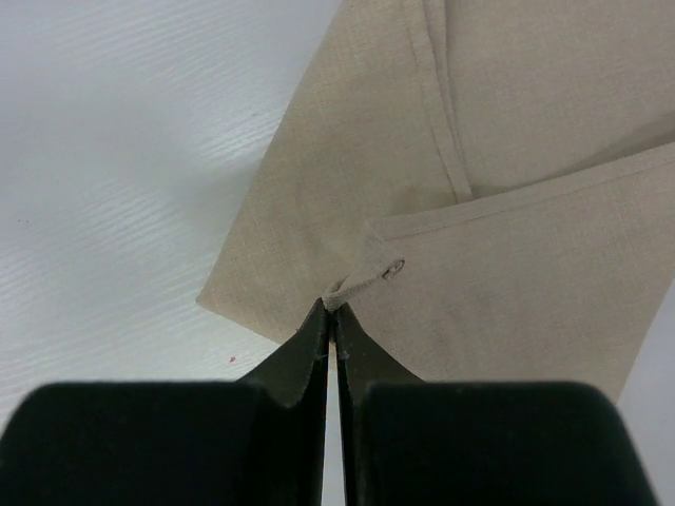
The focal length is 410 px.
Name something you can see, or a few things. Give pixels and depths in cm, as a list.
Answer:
- napkin (506, 158): 23.1 cm

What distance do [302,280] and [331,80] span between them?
4.46 inches

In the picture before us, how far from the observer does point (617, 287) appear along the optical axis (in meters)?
0.235

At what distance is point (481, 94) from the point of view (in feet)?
0.753

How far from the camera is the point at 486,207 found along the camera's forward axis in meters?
0.229

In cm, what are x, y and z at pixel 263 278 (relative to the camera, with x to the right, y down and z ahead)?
(-4.1, 1.4, 23.4)

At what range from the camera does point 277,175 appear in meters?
0.232

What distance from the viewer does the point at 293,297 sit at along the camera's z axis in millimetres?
234

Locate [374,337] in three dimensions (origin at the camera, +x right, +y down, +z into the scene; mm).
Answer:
(22, 46, 228)

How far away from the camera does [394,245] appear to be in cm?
22.8

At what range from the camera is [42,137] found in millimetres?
233

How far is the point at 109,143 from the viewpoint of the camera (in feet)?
0.764

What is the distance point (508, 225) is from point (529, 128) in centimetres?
5.6

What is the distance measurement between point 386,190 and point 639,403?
0.631ft

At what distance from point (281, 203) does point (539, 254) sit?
0.490 feet
